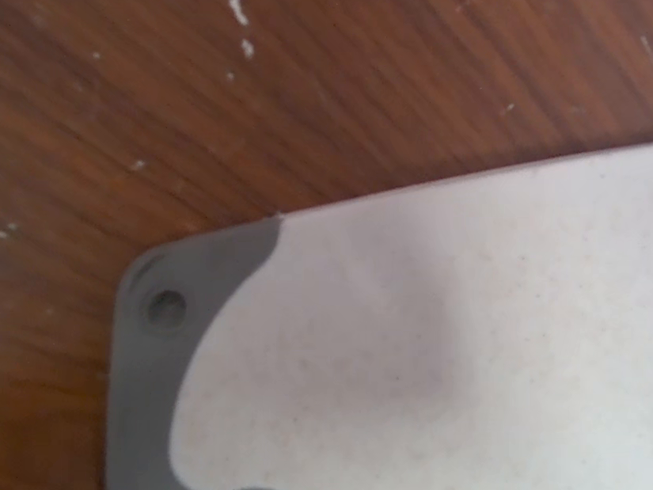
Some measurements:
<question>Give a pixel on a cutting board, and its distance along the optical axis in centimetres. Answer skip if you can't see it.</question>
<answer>(609, 364), 14.7 centimetres</answer>
